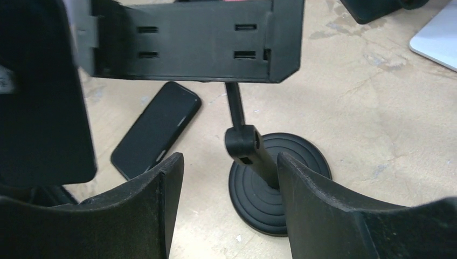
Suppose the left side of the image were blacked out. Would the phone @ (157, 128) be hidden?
Yes.
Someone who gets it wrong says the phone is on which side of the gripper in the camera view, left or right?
Right.
